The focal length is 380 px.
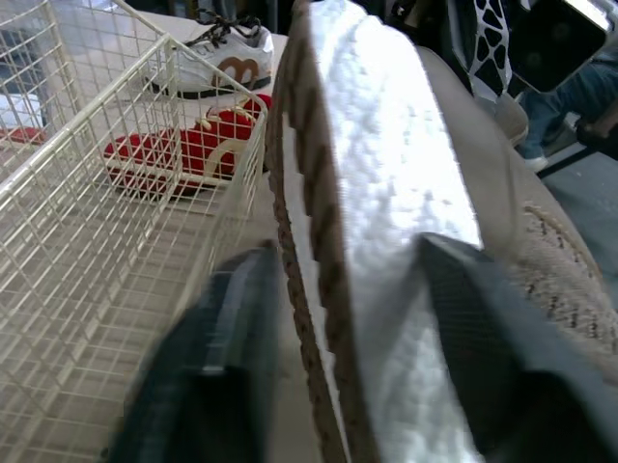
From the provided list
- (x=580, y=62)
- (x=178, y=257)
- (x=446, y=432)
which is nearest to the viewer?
(x=446, y=432)

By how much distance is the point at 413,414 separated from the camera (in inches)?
3.22

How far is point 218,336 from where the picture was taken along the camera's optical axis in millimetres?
62

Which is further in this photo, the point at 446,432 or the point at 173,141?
the point at 173,141

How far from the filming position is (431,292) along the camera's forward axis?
0.285 feet

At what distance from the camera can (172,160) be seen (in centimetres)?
33.5

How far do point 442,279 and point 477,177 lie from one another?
0.05 m

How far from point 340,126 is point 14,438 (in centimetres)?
22.6

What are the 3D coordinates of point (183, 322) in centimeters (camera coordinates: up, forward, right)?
(-1.6, 6.7, -2.3)

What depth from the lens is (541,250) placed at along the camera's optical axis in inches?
4.39

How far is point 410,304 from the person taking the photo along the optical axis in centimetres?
8.9

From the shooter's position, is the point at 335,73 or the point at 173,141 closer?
the point at 335,73

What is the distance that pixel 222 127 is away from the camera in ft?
1.13

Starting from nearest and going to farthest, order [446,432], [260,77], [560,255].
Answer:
1. [446,432]
2. [560,255]
3. [260,77]

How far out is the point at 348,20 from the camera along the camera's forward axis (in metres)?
0.11

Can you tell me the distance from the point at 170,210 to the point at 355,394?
27.4 cm

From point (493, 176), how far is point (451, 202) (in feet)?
0.09

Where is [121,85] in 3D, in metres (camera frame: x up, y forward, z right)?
(0.081, 0.210, -0.107)

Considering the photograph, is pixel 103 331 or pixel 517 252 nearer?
pixel 517 252

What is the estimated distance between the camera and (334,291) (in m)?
0.09

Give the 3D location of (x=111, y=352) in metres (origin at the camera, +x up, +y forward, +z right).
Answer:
(-0.073, 0.224, -0.120)

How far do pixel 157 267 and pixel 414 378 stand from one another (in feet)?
0.76
